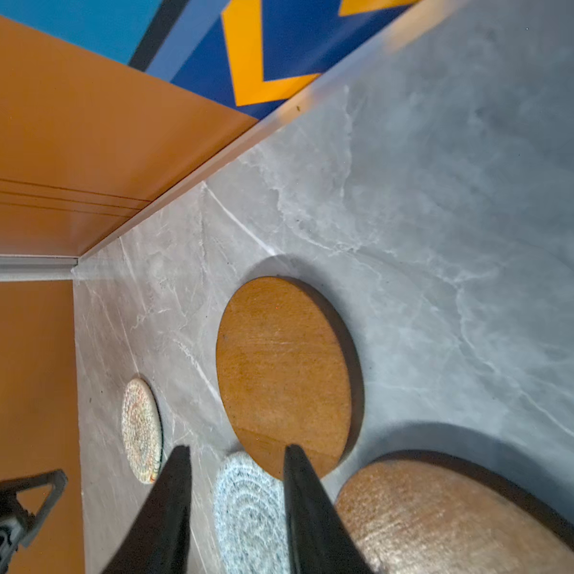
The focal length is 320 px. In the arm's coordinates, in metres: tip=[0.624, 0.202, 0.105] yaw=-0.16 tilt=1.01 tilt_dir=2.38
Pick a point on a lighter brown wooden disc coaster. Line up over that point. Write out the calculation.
Lighter brown wooden disc coaster: at (283, 377)
Where the gripper would land: (385, 399)
Error right in the image ≈ -0.055 m
Error up in the image ≈ 0.000 m
Image right, in the arm's axes = (cos(yaw), sin(yaw)) = (cos(-0.16), sin(-0.16)) = (0.987, -0.159)
Image up, in the arm's axes = (-sin(yaw), cos(yaw)) = (0.159, 0.987)
Move = error right * image right + error up * image up = -0.055 * (0.987, -0.159) + 0.000 * (0.159, 0.987) = (-0.054, 0.009) m
New position = tip + move = (0.624, 0.202) + (-0.054, 0.009) = (0.570, 0.211) m
Length of the move = sqrt((-0.054)^2 + 0.009^2) = 0.055 m
Lined up before moving (within 0.02 m)? 0.055 >= 0.02, so no
